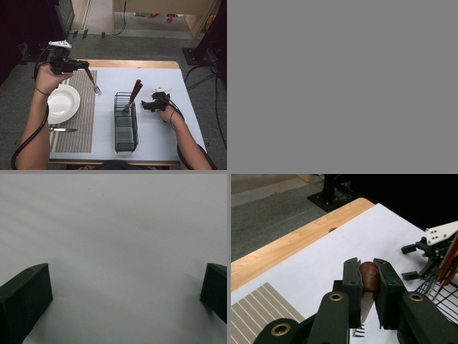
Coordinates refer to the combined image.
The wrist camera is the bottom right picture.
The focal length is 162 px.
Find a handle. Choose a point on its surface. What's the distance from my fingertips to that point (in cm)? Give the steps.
Where the fingertips would meet: pixel (365, 273), depth ≈ 11.4 cm
Handle: pixel (369, 276), depth ≈ 9.3 cm
Forward = object depth - fingertip depth = 9.3 - 11.4 = -2.1 cm
Right of the fingertips ≈ 0.1 cm
Down from the fingertips ≈ 0.0 cm
Total distance = √(forward² + right² + down²) = √((-2.1)² + 0.1² + 0.0²) = 2.1 cm
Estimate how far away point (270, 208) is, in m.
1.483
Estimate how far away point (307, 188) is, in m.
1.808
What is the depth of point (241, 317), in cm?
29.0
